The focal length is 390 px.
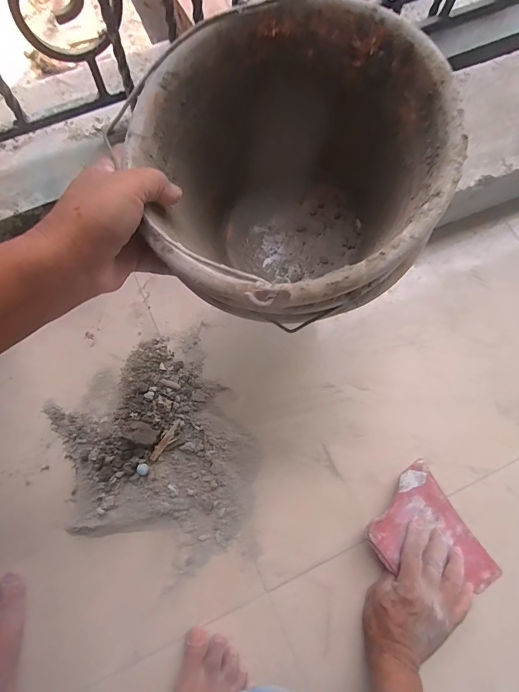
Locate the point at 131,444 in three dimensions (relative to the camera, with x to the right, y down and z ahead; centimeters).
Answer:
(-17.7, 13.7, 52.8)

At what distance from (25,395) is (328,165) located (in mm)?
509

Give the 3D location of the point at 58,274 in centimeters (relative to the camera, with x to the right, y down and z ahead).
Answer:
(-13.3, -4.7, 25.1)

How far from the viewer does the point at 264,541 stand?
50.7 cm

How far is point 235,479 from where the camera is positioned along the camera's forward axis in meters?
0.526

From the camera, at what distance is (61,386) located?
562 millimetres

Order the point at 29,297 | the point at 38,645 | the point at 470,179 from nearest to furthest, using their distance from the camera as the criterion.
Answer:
the point at 29,297, the point at 38,645, the point at 470,179

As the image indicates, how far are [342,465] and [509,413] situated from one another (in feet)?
0.833

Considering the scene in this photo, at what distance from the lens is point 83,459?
0.519 metres

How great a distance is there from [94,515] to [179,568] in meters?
0.131

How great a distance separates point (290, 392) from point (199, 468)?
16.9 centimetres

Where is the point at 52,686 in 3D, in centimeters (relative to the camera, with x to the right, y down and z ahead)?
(-25.0, 41.0, 45.3)

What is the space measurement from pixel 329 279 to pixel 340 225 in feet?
0.653

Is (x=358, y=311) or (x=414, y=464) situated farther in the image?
(x=358, y=311)

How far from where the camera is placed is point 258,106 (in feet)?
1.250

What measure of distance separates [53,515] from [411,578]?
45.8 cm

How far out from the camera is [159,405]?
0.541 metres

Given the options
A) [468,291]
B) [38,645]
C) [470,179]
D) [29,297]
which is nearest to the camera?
[29,297]

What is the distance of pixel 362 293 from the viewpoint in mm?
304

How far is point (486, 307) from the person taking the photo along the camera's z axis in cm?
61.1

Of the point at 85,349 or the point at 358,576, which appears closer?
the point at 358,576

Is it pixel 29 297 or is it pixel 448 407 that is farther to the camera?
pixel 448 407

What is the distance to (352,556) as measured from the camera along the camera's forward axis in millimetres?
501
